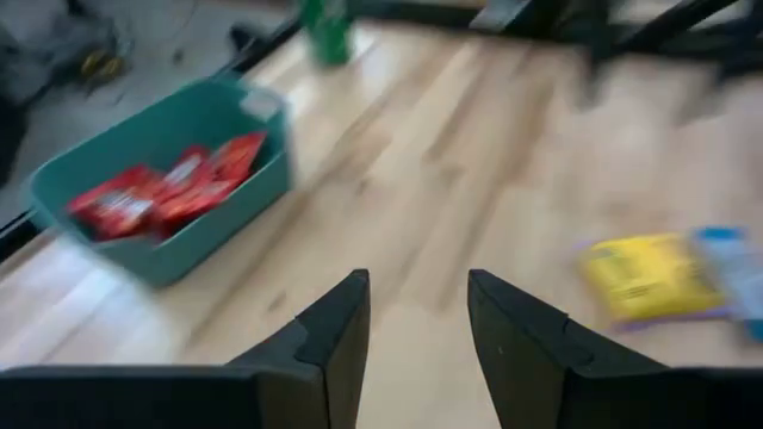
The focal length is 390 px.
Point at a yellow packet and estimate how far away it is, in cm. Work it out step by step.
Location: (641, 269)
Edges: (647, 235), (657, 317)
Size in pixels = √((657 − 647)² + (317 − 235)²) = 83 px
Physical size ≈ 6.0 cm
Depth = focal length × physical size ÷ size in pixels = 390 × 6.0 ÷ 83 = 28.2 cm
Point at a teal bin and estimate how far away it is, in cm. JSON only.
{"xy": [199, 117], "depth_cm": 41.2}
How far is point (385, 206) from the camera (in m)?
0.37
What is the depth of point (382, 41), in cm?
58.9
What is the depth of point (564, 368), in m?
0.06
